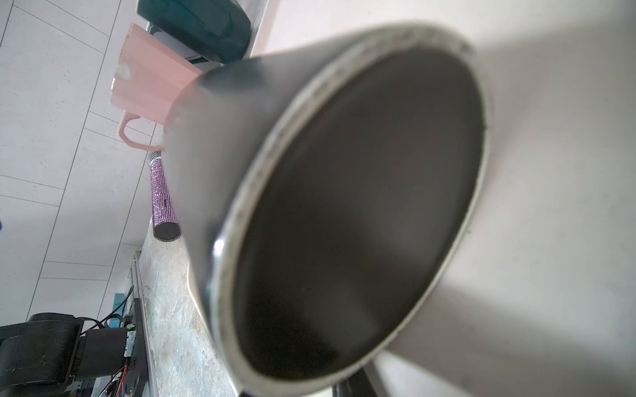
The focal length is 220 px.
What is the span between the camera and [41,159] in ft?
1.56

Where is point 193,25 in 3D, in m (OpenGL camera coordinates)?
(-0.129, 0.205, -0.258)

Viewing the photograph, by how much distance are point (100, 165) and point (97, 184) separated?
0.143 ft

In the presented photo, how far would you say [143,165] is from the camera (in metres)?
0.58

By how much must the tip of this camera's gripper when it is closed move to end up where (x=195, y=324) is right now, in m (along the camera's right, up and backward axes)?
(-0.111, -0.054, -0.134)

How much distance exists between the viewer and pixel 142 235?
0.61 meters

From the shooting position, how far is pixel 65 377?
0.29 meters

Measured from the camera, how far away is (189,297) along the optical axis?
256 mm

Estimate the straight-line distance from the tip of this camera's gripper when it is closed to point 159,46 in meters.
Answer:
0.31

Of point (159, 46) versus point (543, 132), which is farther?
point (159, 46)

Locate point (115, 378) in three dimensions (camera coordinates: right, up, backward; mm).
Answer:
(-294, -237, -343)

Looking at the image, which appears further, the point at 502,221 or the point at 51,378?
the point at 51,378

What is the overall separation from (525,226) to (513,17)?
0.215 feet

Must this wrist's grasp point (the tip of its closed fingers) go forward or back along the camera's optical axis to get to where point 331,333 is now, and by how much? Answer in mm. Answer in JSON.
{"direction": "back", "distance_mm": 35}

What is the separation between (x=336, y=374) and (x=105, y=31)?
0.75 metres

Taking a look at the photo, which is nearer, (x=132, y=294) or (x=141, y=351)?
(x=141, y=351)

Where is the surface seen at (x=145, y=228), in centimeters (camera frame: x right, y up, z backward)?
(-44.1, -3.6, -61.4)

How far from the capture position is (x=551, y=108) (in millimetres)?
62

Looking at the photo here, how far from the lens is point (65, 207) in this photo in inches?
20.11

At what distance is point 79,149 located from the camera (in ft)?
1.66

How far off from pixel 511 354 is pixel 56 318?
48.1 cm

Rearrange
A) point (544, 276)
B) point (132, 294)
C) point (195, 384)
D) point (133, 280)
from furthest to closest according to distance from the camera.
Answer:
point (133, 280)
point (132, 294)
point (195, 384)
point (544, 276)

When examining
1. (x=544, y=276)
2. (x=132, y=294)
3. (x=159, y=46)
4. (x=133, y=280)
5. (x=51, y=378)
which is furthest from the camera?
(x=133, y=280)

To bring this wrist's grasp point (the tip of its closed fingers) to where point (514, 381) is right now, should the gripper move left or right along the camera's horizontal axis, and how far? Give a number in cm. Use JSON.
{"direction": "right", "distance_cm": 5.8}

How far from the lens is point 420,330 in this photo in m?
0.08

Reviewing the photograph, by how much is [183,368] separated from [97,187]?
1.734 feet

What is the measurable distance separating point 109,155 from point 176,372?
1.754ft
